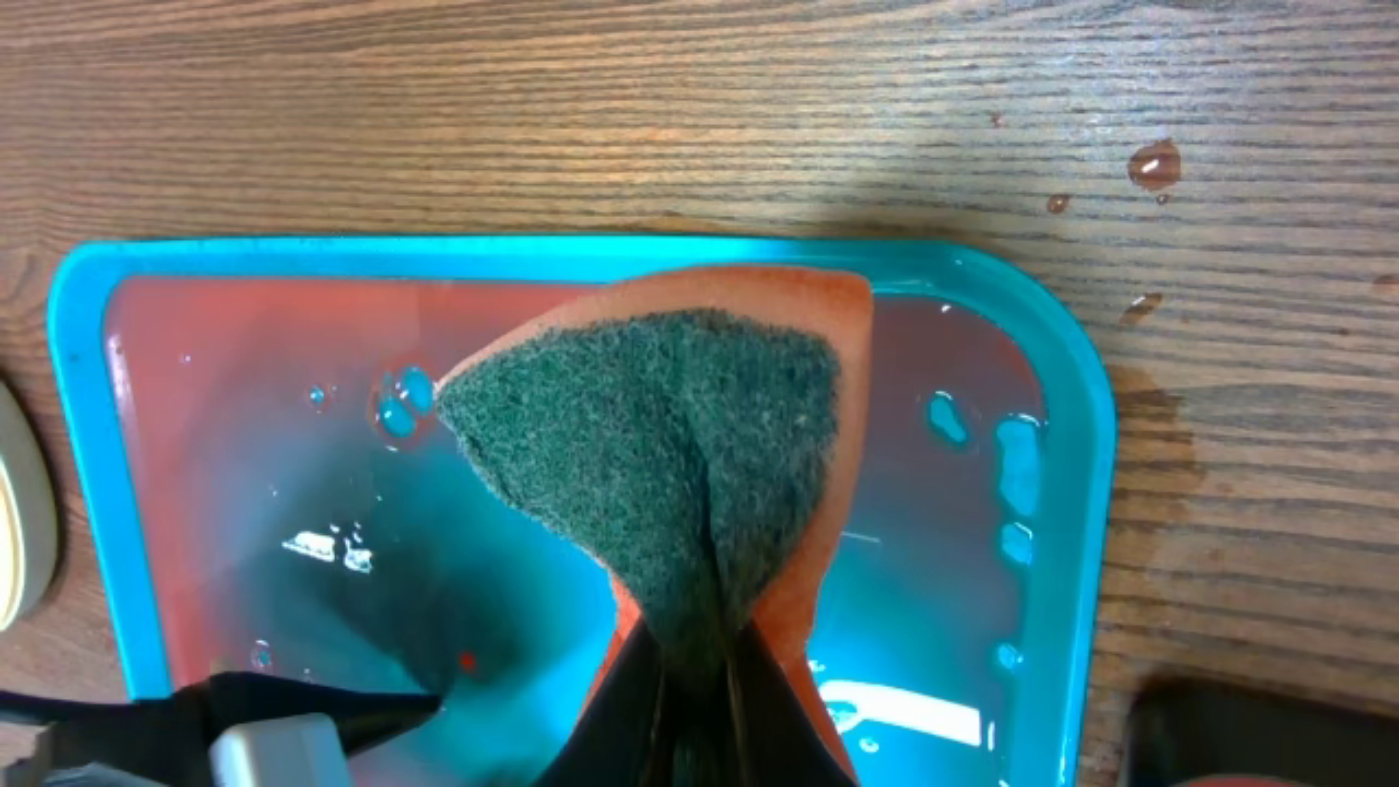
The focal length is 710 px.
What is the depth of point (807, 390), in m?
0.086
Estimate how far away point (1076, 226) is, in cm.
17.2
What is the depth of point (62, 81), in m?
0.300
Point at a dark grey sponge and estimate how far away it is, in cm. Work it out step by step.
Location: (643, 425)
Endpoints: (574, 541), (790, 330)
Span in the image = sqrt((790 - 574)^2 + (541 - 330)^2) = 302 px
Physical span: about 3.7 cm
Distance = focal length * physical span / span in the image = 710 * 3.7 / 302 = 8.7 cm
